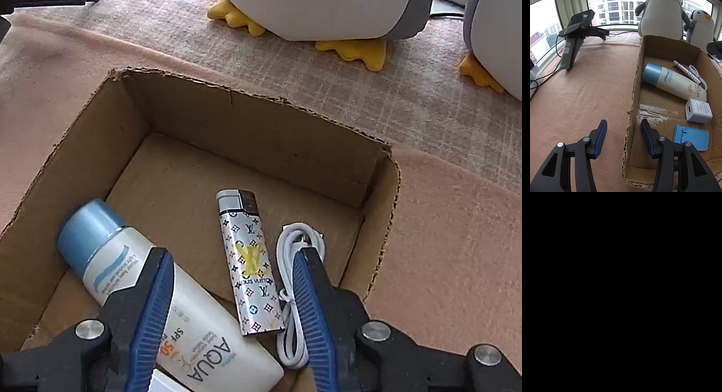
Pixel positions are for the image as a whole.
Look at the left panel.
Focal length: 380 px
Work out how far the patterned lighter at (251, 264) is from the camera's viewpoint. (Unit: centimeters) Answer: Roughly 18.8 centimeters from the viewpoint.
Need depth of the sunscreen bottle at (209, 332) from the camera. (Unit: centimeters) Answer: That's 17.1 centimeters.
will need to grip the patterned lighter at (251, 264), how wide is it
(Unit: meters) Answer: The patterned lighter at (251, 264): about 0.022 meters.
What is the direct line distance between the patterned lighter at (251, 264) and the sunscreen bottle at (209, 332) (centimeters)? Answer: Around 4.1 centimeters.
